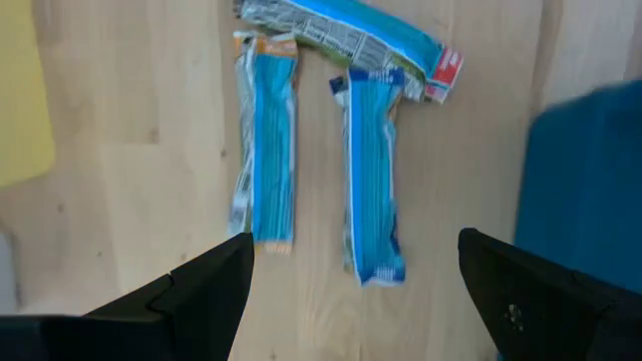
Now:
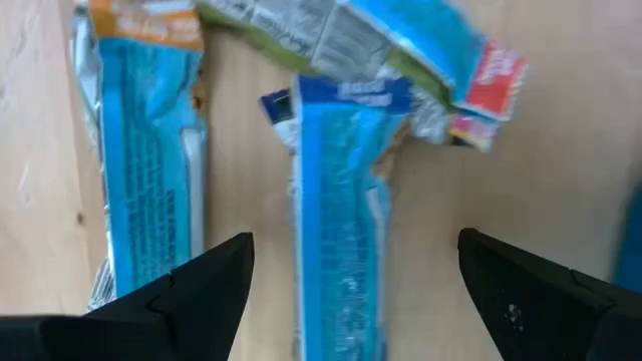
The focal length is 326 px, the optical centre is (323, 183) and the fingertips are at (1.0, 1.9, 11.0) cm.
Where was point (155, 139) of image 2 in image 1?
[275, 104]
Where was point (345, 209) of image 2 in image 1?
[372, 135]
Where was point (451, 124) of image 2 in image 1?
[425, 91]
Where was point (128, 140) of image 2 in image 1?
[264, 104]
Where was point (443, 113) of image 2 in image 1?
[420, 85]
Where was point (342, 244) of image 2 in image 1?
[371, 152]
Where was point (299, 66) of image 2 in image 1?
[347, 64]
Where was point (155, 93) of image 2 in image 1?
[276, 80]
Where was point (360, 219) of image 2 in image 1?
[380, 139]
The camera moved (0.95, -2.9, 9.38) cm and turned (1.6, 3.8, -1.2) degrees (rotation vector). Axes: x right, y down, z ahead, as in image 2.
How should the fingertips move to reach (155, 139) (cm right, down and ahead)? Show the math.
In image 1: (275, 104)
Lens distortion: small
Corrected for the turn = (275, 104) rotated by (-1.6, -3.8, 1.2) degrees = (255, 111)
Shift in x = 255 - 155 = 100 px
Pixels from centre = 255 - 323 = -68 px
Depth = (focal length * move right - pixels from centre * move ahead) / shift = (326 * 0.95 - (-68) * 9.38) / 100 = (309.7 - (-637.84)) / 100 = 947.54 / 100 = 9.5 cm
Right of the camera = (x - centre x) * depth / focal length = (155 - 323) * 9.5 / 326 = -4.9 cm
Down from the camera = (y - centre y) * depth / focal length = (139 - 183) * 9.5 / 326 = -1.3 cm
From the fingertips = (right, down, depth) - fingertips = (-4.9, -1.3, 9.5) - (1.0, 1.9, 11.0) = (-5.9, -3.2, -1.5) cm
Would closing now pinch that exact spot? no
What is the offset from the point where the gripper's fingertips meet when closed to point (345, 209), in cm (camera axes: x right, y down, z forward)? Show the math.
In image 1: (372, 135)
Lens distortion: small
Corrected for the turn = (372, 135) rotated by (-1.6, -3.8, 1.2) degrees = (351, 145)
Shift in y = 145 - 209 = -64 px
Pixels from centre = 145 - 183 = -38 px
Depth = (focal length * move down - pixels from centre * move ahead) / shift = (326 * (-2.9) - (-38) * 9.38) / (-64) = (-945.4 - (-356.44)) / (-64) = -588.96 / (-64) = 9.2 cm
Right of the camera = (x - centre x) * depth / focal length = (345 - 323) * 9.2 / 326 = 0.6 cm
Down from the camera = (y - centre y) * depth / focal length = (209 - 183) * 9.2 / 326 = 0.7 cm
From the fingertips = (right, down, depth) - fingertips = (0.6, 0.7, 9.2) - (1.0, 1.9, 11.0) = (-0.4, -1.2, -1.8) cm
Would closing now pinch that exact spot? maybe
